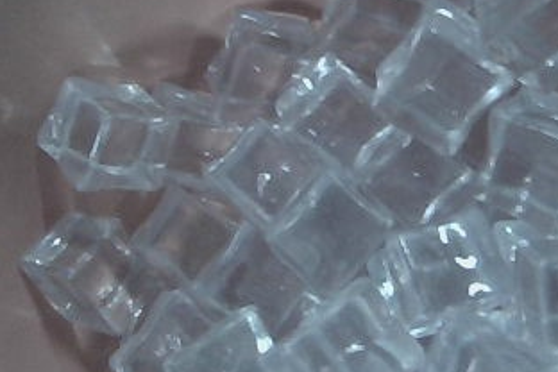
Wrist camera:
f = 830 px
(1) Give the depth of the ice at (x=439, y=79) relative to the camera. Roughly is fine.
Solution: It's roughly 18 cm from the lens.
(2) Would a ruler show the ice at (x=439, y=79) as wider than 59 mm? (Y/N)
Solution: N
